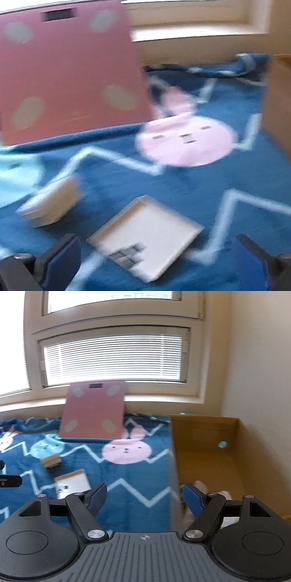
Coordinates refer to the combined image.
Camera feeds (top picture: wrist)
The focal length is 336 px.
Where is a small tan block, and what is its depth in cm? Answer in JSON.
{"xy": [52, 206], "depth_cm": 33.5}
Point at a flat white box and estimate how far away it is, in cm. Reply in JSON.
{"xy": [145, 244], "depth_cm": 35.4}
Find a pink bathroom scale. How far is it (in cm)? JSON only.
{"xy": [68, 71], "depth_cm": 53.5}
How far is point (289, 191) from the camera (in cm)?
42.9
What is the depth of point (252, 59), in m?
0.649
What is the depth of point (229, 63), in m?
0.667
